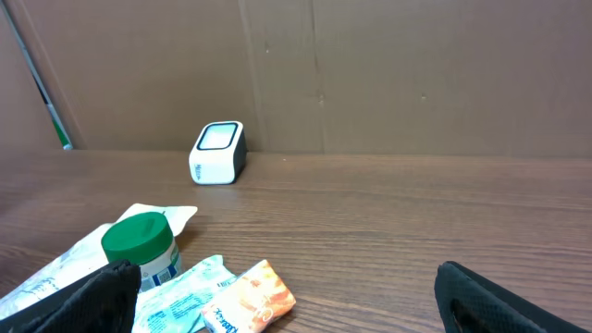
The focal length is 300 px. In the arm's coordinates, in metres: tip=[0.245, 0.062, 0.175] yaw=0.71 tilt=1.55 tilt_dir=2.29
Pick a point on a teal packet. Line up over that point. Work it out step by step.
Teal packet: at (169, 304)
Spot straight below the gripper: below the picture
Offset right in the picture ≈ -0.138 m
Offset up in the picture ≈ 0.128 m
Picture right, in the arm's axes = (cos(yaw), sin(yaw)) = (cos(0.71), sin(0.71)) = (0.758, 0.652)
Picture up, in the arm's axes = (-sin(yaw), cos(yaw)) = (-0.652, 0.758)
Move = offset right · picture right + offset up · picture up = -0.138 · (0.758, 0.652) + 0.128 · (-0.652, 0.758) = (-0.188, 0.007) m
Target = tip + move = (0.245, 0.062) + (-0.188, 0.007) = (0.057, 0.069) m
Distance to move = √((-0.188)² + 0.007²) = 0.188 m
Lined up to begin with (within 0.02 m)? 0.188 ≥ 0.02, so no
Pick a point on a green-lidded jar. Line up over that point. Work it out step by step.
Green-lidded jar: at (139, 240)
Spot straight below the gripper: below the picture
Offset right in the picture ≈ -0.169 m
Offset up in the picture ≈ 0.167 m
Picture right, in the arm's axes = (cos(yaw), sin(yaw)) = (cos(0.71), sin(0.71)) = (0.758, 0.652)
Picture up, in the arm's axes = (-sin(yaw), cos(yaw)) = (-0.652, 0.758)
Move = offset right · picture right + offset up · picture up = -0.169 · (0.758, 0.652) + 0.167 · (-0.652, 0.758) = (-0.237, 0.016) m
Target = tip + move = (0.245, 0.062) + (-0.237, 0.016) = (0.008, 0.078) m
Distance to move = √((-0.237)² + 0.016²) = 0.238 m
Lined up to begin with (within 0.02 m)? 0.238 ≥ 0.02, so no
